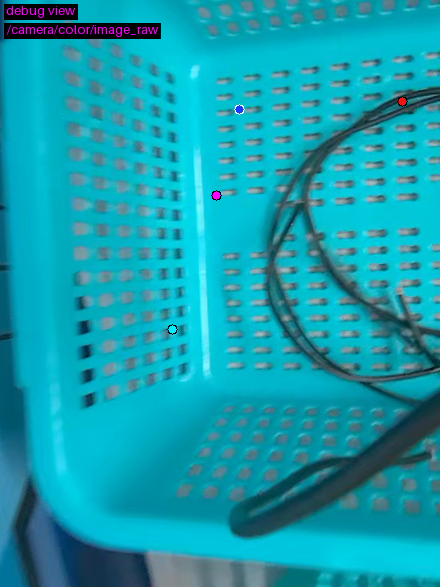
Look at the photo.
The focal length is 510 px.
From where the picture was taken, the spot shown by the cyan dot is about 28 cm away.
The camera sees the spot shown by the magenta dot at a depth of 29 cm.
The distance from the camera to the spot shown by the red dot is 25 cm.
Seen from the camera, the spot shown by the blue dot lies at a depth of 28 cm.
